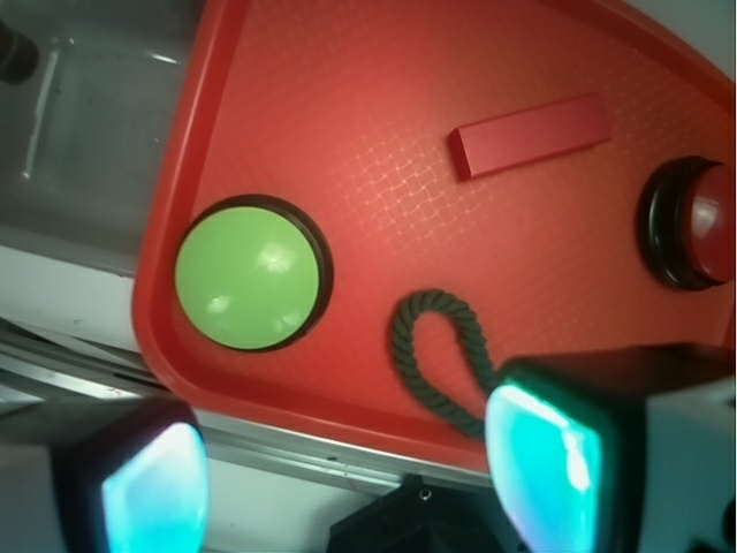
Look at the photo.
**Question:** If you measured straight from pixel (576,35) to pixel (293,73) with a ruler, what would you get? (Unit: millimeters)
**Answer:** 167 millimeters

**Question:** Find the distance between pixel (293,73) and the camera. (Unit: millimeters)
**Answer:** 200 millimeters

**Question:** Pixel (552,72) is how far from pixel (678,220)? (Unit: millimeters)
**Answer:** 113 millimeters

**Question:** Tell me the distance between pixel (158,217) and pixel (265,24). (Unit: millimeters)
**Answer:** 118 millimeters

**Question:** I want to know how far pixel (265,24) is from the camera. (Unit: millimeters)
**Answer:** 196 millimeters

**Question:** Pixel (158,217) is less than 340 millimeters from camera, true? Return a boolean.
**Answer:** true

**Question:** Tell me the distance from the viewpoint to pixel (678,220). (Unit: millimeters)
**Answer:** 203 millimeters

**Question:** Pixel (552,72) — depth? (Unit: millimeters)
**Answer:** 208 millimeters

